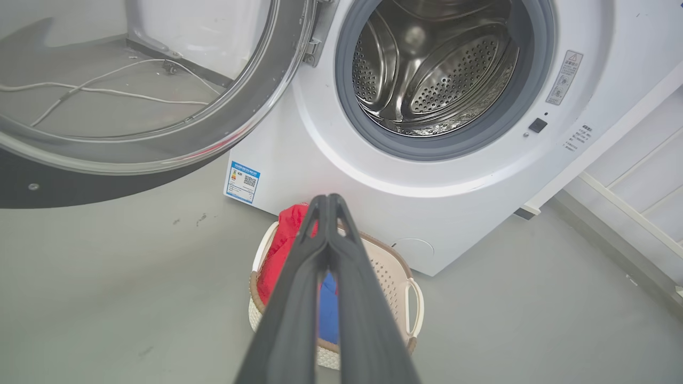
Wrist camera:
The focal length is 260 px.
Which has more distance from the camera: the door at <160, 133> or pixel <533, 117>? I think pixel <533, 117>.
Depth check: which is nearer the camera, pixel <505, 88> or pixel <526, 215>? Pixel <505, 88>, by the look of it.
I'm trying to figure out if pixel <130, 336> or pixel <244, 121> is closer to the camera. Which? Pixel <244, 121>, by the look of it.
